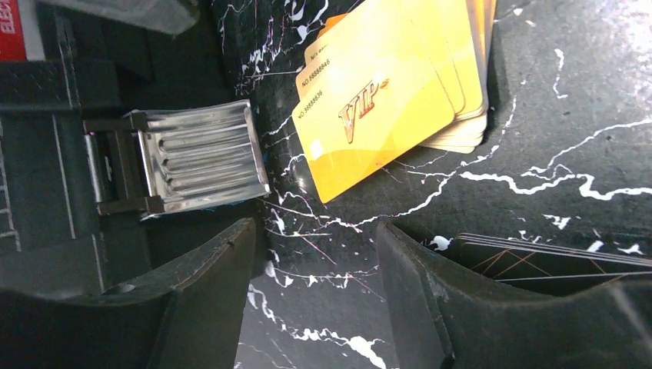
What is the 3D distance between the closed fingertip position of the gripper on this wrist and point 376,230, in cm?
3.0

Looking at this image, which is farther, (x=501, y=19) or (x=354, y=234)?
(x=354, y=234)

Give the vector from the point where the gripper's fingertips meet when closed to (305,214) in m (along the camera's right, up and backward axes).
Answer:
(-0.006, 0.001, -0.057)

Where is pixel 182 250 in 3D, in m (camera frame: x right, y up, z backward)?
(-0.086, -0.039, -0.207)

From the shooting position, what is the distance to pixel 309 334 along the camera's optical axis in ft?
0.739

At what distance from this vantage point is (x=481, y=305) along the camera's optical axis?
0.182 ft

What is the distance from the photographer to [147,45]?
22.5 centimetres

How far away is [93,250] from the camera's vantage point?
17.6 cm

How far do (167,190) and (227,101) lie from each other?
92mm

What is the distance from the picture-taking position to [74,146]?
7.18 inches

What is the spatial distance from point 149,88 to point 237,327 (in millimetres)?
171

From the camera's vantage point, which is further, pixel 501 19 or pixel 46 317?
pixel 501 19

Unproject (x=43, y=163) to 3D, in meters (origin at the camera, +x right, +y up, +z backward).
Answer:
(-0.148, 0.013, -0.176)

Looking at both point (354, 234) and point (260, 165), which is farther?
point (260, 165)

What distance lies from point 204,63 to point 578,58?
0.241 metres

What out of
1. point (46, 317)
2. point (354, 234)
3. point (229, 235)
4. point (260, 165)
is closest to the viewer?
point (46, 317)

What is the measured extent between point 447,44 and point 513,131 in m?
0.034

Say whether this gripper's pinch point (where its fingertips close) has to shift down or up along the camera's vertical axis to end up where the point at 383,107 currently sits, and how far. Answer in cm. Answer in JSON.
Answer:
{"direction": "up", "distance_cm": 4.9}

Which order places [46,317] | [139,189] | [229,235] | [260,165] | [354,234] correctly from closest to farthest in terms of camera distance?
1. [46,317]
2. [229,235]
3. [354,234]
4. [139,189]
5. [260,165]

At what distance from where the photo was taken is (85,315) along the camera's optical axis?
0.145 ft

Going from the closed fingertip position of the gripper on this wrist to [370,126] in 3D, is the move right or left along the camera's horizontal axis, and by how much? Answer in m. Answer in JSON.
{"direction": "right", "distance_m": 0.023}

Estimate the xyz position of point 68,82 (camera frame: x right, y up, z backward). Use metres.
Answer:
(-0.141, 0.059, -0.184)

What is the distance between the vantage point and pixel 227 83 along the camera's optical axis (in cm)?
26.9

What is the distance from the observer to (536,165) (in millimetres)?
96

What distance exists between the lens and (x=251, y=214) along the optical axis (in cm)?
24.8

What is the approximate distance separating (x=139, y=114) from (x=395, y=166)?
15.6 centimetres

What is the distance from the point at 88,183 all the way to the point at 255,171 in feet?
0.307
